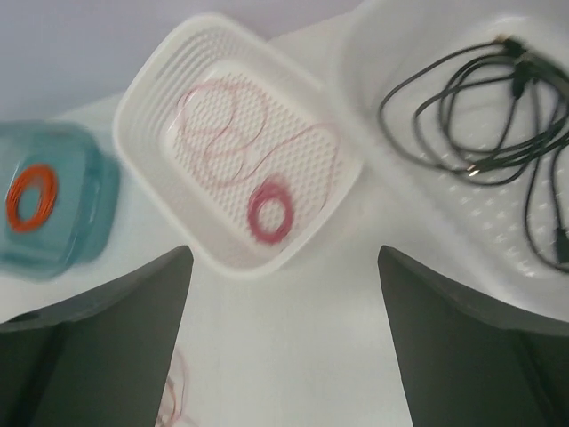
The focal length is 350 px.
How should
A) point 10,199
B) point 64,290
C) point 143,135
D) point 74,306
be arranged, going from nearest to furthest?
point 74,306 < point 143,135 < point 64,290 < point 10,199

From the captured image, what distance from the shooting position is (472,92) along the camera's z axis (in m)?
0.406

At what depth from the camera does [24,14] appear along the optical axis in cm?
45.5

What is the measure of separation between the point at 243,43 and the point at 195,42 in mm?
87

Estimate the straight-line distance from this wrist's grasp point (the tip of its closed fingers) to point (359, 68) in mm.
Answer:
270

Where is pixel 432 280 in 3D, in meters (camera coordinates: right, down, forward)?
(0.044, 0.019, 0.103)

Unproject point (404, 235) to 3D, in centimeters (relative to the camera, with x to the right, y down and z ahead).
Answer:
(14.1, 2.0, 40.8)

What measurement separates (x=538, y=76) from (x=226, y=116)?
399 millimetres

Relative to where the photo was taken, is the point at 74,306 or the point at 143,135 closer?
the point at 74,306

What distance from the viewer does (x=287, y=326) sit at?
0.445 metres

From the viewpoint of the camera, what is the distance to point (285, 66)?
1.349 ft

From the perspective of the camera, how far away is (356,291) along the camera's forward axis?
0.419m

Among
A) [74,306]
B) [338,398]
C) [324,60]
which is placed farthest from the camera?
[324,60]

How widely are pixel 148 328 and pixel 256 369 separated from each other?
384 millimetres

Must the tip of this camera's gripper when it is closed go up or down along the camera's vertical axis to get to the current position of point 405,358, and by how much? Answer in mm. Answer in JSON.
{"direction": "down", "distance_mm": 30}

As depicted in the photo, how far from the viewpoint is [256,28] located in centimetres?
50.7

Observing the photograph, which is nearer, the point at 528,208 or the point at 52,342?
the point at 52,342

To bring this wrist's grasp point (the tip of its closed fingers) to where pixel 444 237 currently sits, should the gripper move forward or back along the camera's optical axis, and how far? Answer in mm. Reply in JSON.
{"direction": "forward", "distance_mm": 110}

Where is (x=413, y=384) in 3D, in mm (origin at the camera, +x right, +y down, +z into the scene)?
(41, 53, 110)

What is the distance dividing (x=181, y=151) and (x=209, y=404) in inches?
14.71

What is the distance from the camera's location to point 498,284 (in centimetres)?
24.2

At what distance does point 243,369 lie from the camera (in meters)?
0.459

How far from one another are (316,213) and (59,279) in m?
0.492

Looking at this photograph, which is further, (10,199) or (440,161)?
(10,199)

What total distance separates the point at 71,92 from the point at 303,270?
0.536 meters

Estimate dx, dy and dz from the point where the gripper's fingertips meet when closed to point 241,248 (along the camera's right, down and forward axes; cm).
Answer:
(-5.8, 2.4, 32.2)

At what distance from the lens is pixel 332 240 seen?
441 millimetres
